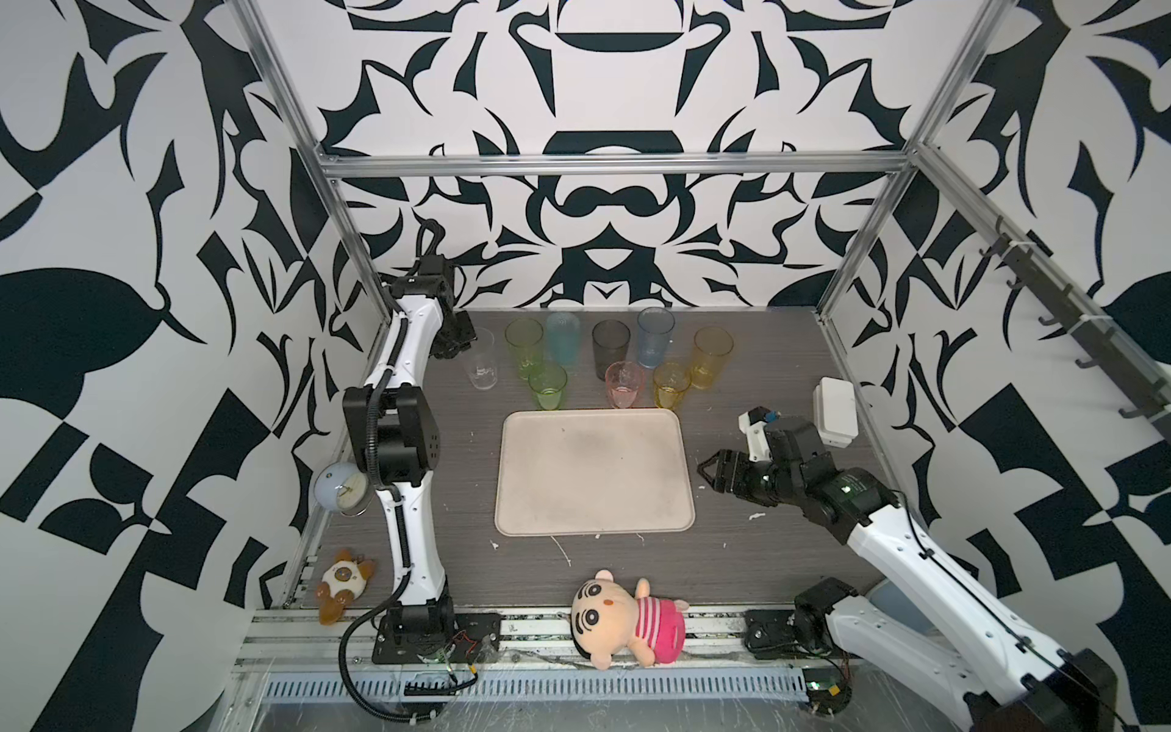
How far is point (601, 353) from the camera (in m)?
1.028
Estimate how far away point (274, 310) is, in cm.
84.4
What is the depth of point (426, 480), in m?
0.610
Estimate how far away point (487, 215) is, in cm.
107.3
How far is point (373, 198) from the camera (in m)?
1.039
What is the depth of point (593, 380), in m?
1.094
